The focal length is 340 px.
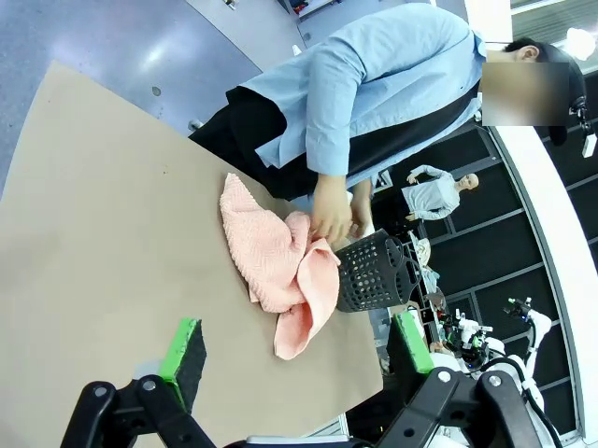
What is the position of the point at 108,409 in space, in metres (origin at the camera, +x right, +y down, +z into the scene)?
(-0.059, 0.056, 0.083)

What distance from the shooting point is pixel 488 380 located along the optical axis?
0.091 m

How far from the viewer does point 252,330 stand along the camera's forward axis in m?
0.606

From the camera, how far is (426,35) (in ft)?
1.945

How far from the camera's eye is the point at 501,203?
4457 mm

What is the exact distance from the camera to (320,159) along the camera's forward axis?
64.9 cm

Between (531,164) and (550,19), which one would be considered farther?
(531,164)

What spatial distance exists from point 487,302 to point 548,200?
5.622 ft

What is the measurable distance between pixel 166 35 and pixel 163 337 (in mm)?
2514

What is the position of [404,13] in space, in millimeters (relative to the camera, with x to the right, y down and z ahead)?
(222, -454, 586)

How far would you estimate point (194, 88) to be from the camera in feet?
7.548

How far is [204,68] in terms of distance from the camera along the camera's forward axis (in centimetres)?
251.0

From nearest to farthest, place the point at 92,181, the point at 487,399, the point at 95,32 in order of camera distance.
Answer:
the point at 487,399, the point at 92,181, the point at 95,32

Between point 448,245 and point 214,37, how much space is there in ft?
13.795

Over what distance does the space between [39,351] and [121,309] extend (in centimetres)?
13.0

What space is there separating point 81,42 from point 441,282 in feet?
16.449

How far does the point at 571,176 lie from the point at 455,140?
2078mm

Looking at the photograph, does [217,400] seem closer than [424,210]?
Yes

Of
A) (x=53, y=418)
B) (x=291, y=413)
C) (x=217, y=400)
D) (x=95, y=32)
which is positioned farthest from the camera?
(x=95, y=32)

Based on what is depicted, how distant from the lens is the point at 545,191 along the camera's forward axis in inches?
152.16

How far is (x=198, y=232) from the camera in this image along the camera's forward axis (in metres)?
0.566

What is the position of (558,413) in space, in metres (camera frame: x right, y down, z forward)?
(3.514, 2.497, 3.079)

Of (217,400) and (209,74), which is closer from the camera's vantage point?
(217,400)
